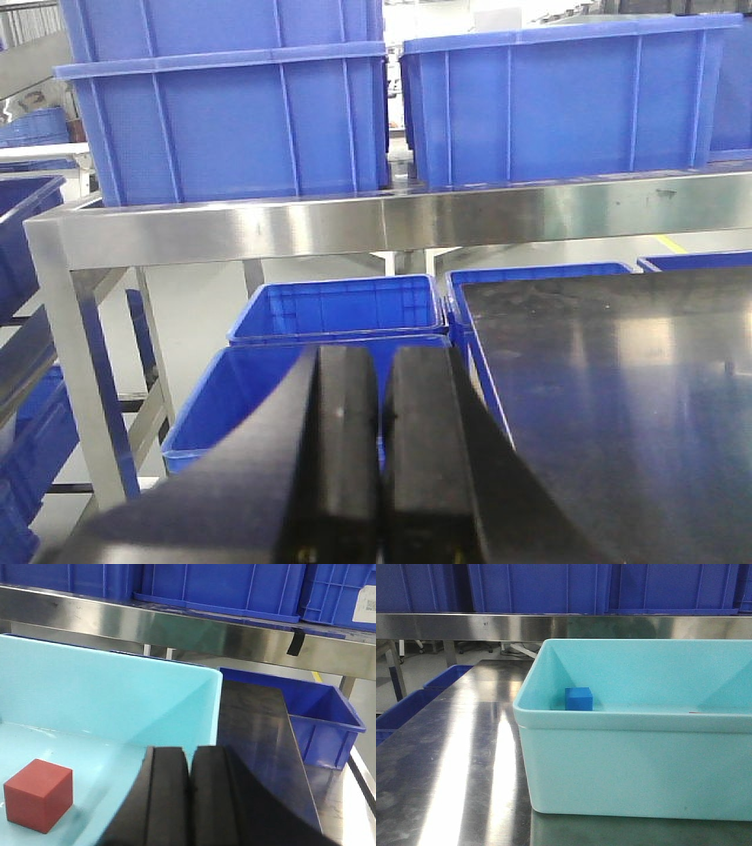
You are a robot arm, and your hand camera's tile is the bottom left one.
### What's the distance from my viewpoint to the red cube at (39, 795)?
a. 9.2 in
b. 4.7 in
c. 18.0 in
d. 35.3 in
a

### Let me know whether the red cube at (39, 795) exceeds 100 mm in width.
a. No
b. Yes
a

